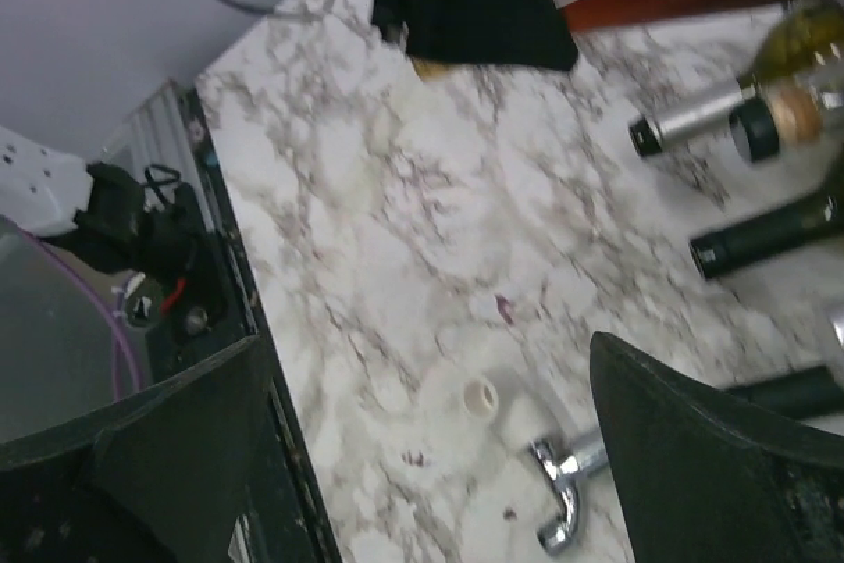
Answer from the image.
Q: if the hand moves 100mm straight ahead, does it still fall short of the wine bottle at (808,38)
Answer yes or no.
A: Yes.
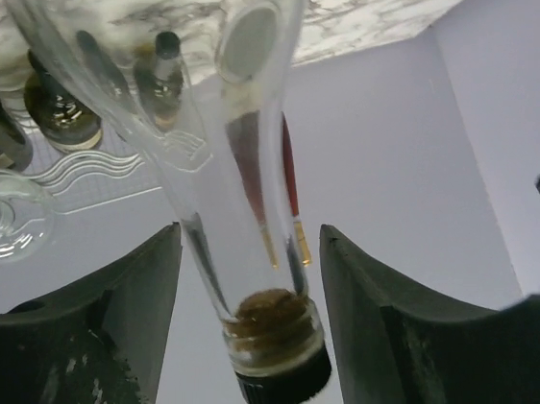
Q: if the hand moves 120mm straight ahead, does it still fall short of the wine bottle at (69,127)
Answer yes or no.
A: Yes.
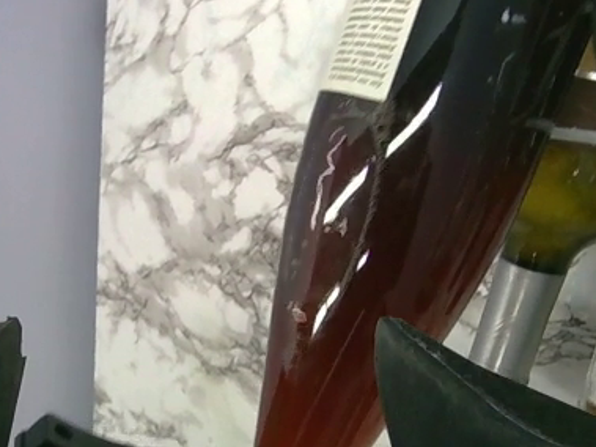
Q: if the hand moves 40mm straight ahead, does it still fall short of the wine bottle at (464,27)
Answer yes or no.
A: Yes.
